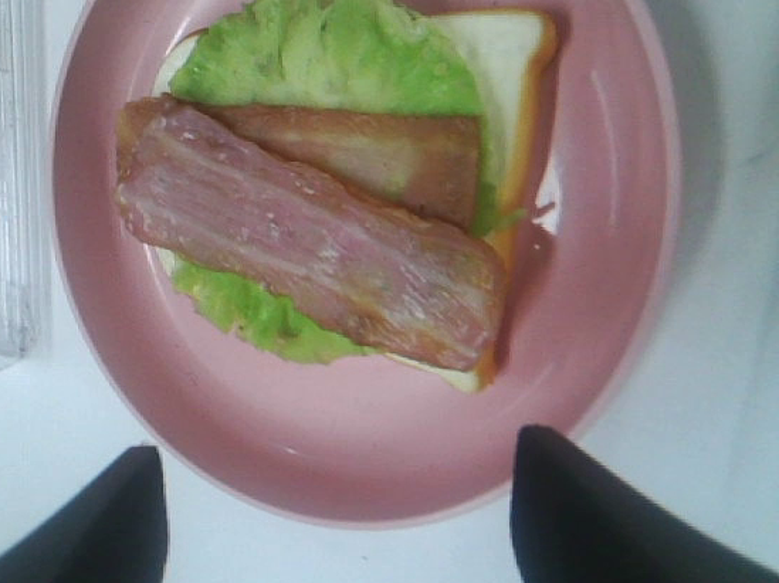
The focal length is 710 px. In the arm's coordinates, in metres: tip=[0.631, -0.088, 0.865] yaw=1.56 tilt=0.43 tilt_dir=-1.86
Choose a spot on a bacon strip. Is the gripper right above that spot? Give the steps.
Bacon strip: pixel (396, 280)
Where the gripper would land: (470, 367)
Gap right in the picture ≈ -0.021 m
Gap up in the picture ≈ 0.025 m
Picture right, in the arm's axes = (cos(yaw), sin(yaw)) = (cos(1.56), sin(1.56)) = (0.011, 1.000)
Picture up, in the arm's axes = (-sin(yaw), cos(yaw)) = (-1.000, 0.011)
Move = gap right · picture right + gap up · picture up = -0.021 · (0.011, 1.000) + 0.025 · (-1.000, 0.011) = (-0.025, -0.021) m
Target = tip + move = (0.631, -0.088) + (-0.025, -0.021) = (0.606, -0.109) m
Distance to move = √((-0.025)² + (-0.021)²) = 0.033 m
Lined up (within 0.02 m)? 0.033 ≥ 0.02, so no
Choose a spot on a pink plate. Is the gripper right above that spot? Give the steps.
Pink plate: pixel (361, 441)
Where the gripper would land: (470, 367)
Gap right in the picture ≈ -0.041 m
Gap up in the picture ≈ -0.041 m
Picture right, in the arm's axes = (cos(yaw), sin(yaw)) = (cos(1.56), sin(1.56)) = (0.011, 1.000)
Picture up, in the arm's axes = (-sin(yaw), cos(yaw)) = (-1.000, 0.011)
Move = gap right · picture right + gap up · picture up = -0.041 · (0.011, 1.000) + (-0.041) · (-1.000, 0.011) = (0.041, -0.041) m
Target = tip + move = (0.631, -0.088) + (0.041, -0.041) = (0.672, -0.129) m
Distance to move = √(0.041² + (-0.041)²) = 0.058 m
Lined up (within 0.02 m)? 0.058 ≥ 0.02, so no
